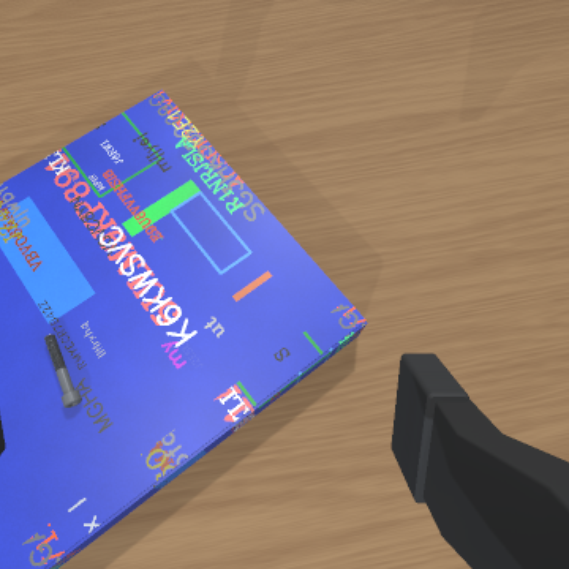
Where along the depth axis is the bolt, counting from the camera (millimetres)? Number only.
175
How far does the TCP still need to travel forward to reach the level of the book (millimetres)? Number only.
81
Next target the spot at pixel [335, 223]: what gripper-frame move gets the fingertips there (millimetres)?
right: 50, up: 14 and forward: 124
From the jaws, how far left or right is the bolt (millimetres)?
left: 53
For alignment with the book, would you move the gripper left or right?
left
